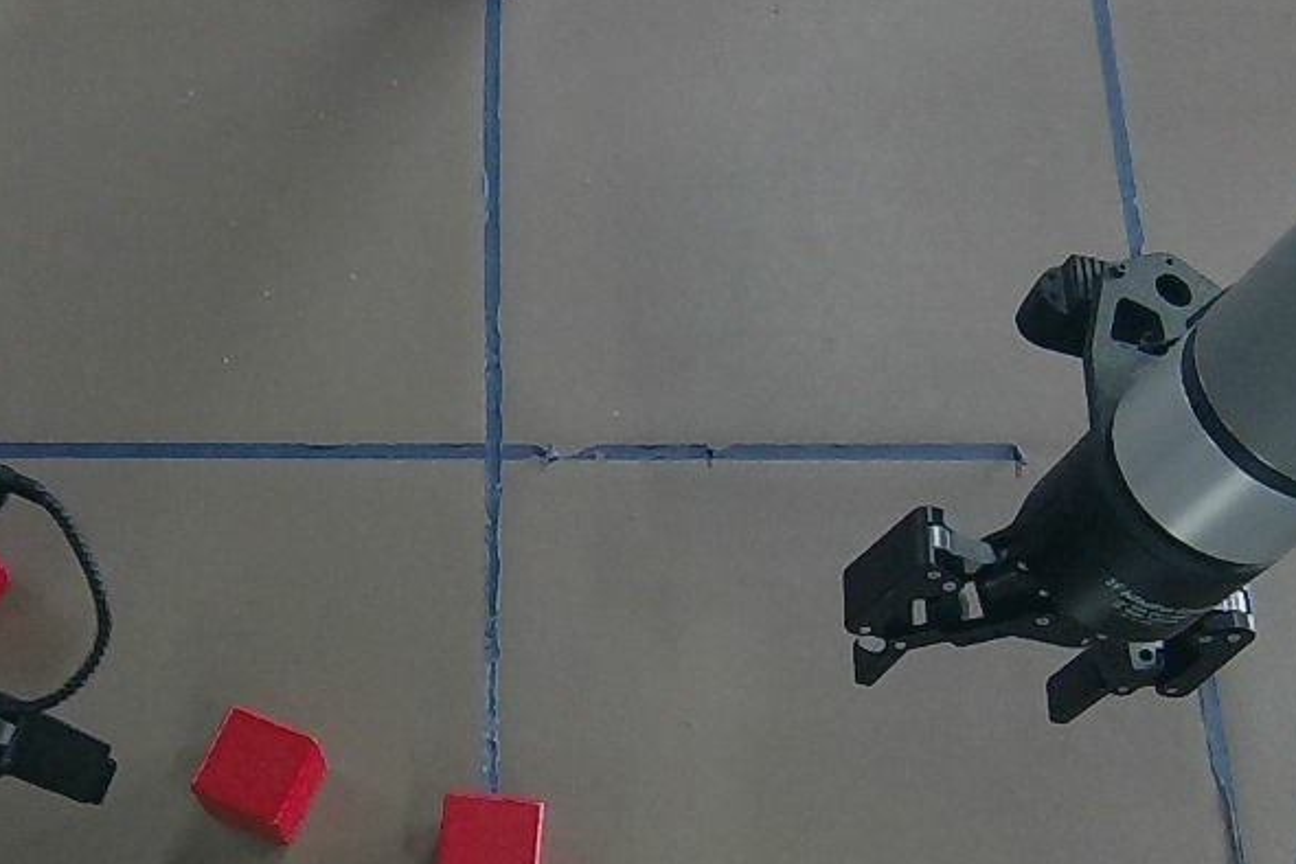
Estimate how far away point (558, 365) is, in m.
0.921
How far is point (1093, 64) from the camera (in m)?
0.999
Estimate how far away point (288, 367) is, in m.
0.919
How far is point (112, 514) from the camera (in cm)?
88.1
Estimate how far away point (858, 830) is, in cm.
81.9
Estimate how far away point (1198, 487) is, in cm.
48.2
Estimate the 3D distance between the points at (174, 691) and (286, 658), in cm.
6.4
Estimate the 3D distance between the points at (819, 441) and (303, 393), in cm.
30.5
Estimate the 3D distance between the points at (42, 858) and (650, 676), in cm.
34.1
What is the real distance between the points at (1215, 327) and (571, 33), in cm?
64.9
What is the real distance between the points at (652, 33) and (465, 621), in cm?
43.3
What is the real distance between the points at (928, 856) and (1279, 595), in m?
0.257
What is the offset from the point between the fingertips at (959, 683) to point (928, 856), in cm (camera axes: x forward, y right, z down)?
14.9, 2.6, 9.7
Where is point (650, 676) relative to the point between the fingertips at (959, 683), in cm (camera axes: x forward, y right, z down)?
18.4, -12.0, 0.2
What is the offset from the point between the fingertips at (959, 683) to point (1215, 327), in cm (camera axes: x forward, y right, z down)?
-20.3, 2.0, -11.4
